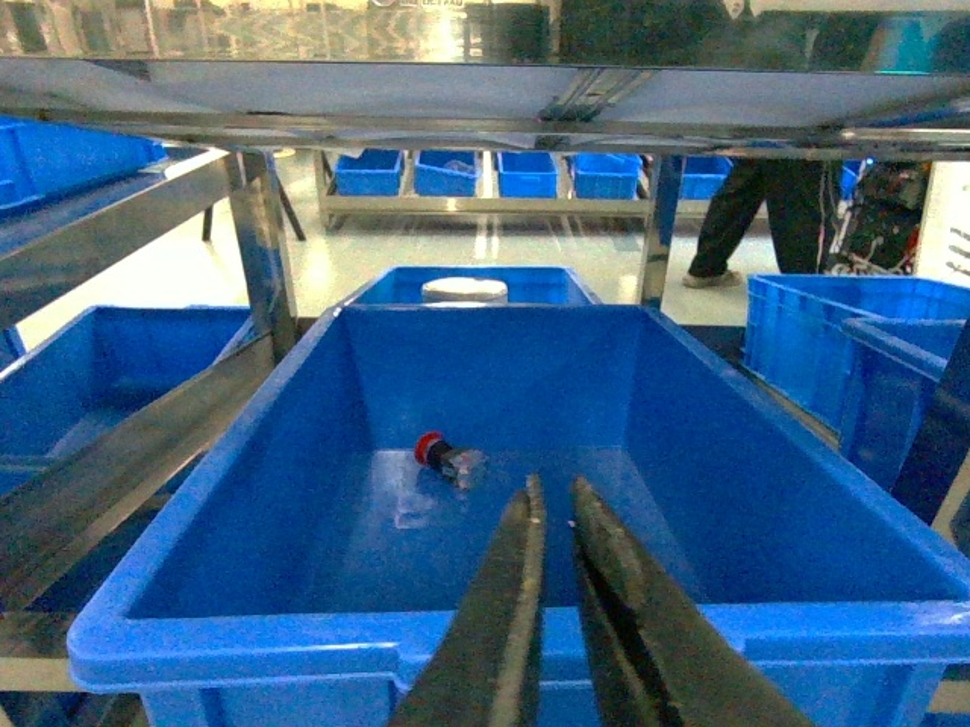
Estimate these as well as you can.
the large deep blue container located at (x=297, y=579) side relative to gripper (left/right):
left
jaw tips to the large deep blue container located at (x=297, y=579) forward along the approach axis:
235 millimetres
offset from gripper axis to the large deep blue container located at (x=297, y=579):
155 millimetres left and 287 millimetres down
